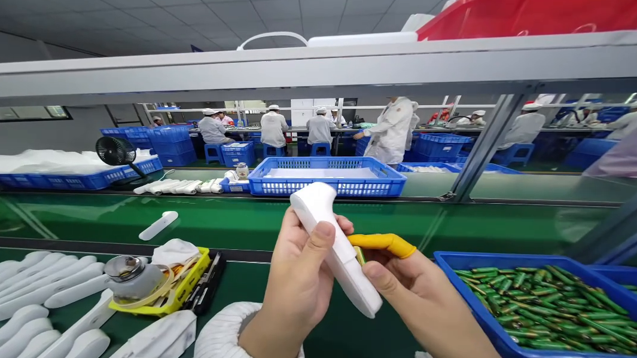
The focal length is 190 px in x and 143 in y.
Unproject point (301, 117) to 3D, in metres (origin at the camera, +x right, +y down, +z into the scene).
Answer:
(-0.449, -2.012, 4.636)

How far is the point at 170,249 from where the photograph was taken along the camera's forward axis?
342mm

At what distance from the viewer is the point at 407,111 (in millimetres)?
2086

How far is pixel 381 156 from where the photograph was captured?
2413 millimetres

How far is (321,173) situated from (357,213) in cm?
33.2

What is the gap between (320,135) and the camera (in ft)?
11.345

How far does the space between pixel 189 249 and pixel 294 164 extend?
0.798 meters

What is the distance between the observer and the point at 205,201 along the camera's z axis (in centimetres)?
76.0

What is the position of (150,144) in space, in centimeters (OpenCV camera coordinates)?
(-339.1, -92.3, 336.3)

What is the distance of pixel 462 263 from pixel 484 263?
0.044 m

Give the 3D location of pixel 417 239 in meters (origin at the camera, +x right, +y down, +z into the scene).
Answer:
(0.461, 0.385, 0.950)

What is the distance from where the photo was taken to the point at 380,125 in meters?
2.067

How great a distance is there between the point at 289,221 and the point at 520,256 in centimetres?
51.0

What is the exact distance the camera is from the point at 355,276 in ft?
0.483

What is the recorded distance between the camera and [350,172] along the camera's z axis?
1025 mm

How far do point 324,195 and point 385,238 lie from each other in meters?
0.076

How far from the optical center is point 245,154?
335.7cm
